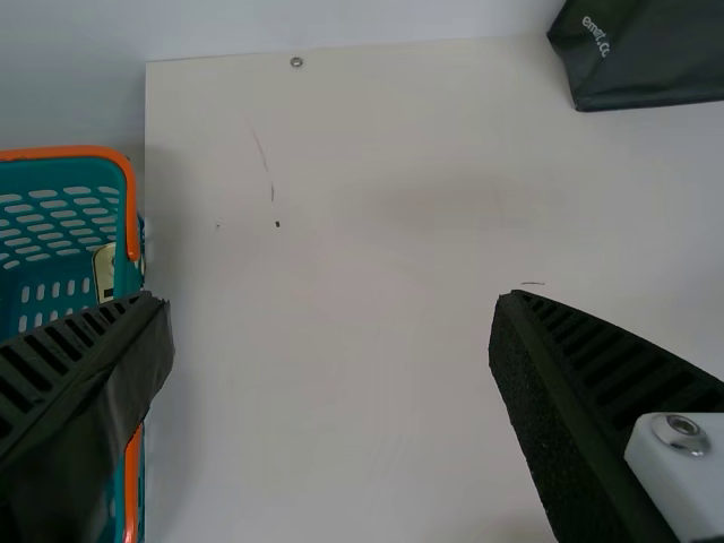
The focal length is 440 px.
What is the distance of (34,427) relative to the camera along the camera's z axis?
68 mm

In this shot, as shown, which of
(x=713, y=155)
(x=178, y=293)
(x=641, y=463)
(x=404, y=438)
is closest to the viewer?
(x=641, y=463)

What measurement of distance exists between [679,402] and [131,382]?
10.2cm

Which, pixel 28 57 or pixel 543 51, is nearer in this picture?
pixel 28 57

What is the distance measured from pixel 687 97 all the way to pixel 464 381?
44.2 cm

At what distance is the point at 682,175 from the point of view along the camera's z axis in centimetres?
49.2

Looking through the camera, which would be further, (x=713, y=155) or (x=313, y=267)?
(x=713, y=155)

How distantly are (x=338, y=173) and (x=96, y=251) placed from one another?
30.5 cm

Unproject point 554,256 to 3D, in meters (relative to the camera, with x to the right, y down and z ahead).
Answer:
(0.195, -0.008, 0.445)

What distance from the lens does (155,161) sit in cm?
45.2

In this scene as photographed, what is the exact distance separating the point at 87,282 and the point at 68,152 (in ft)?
0.662

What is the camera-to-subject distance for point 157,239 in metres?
0.423

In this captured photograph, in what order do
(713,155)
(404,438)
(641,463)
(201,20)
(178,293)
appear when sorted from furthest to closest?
(713,155)
(201,20)
(178,293)
(404,438)
(641,463)

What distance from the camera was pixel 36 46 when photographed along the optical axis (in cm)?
45.2

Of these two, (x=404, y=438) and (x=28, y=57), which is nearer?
(x=404, y=438)

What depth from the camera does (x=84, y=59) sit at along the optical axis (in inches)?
18.69

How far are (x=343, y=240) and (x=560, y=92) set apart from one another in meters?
0.325

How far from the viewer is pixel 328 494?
1.164 feet

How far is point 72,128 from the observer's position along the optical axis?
1.833ft

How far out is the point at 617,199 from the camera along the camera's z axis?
0.475 m

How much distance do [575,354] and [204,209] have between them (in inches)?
16.09

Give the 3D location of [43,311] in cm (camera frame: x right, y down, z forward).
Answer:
(-38.7, 5.7, 53.1)

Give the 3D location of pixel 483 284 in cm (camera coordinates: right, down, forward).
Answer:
(11.8, 1.9, 42.9)
